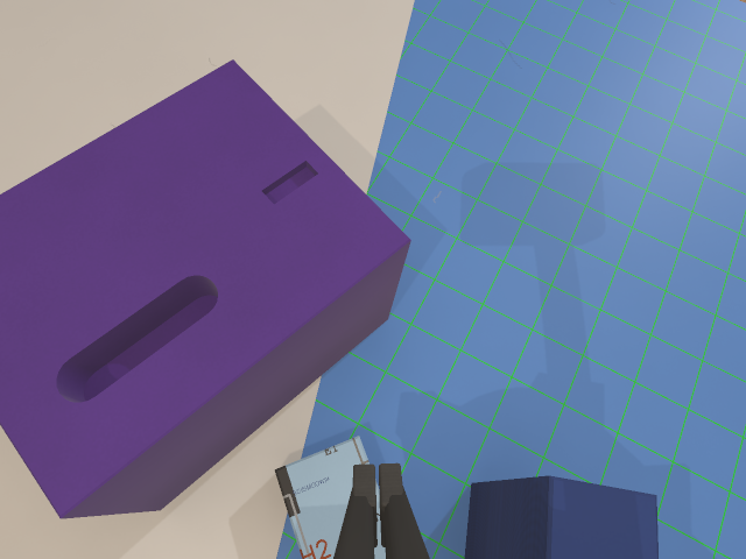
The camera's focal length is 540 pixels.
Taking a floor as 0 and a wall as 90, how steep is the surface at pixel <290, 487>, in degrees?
0
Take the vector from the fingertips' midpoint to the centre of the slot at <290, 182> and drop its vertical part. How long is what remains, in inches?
3
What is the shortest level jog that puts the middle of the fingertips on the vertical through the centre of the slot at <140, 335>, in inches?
3
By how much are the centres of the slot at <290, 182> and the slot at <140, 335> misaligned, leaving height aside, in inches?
2
